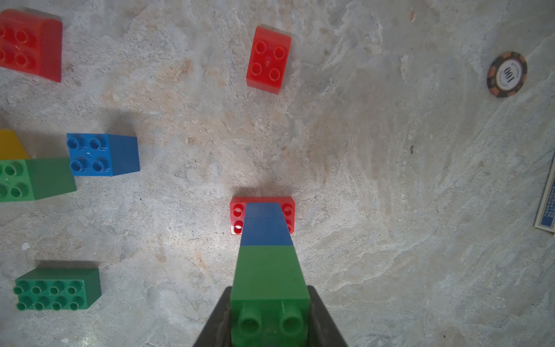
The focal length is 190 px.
Please identify whether the small green studded plastic brick @ (270, 276) or the long red base brick @ (237, 216) is farther from the gripper's fingertips.
=> long red base brick
With respect to the camera, is the blue brick @ (265, 228) moved farther or closer when it's brought to the small green studded plastic brick @ (270, 276)?
=> closer
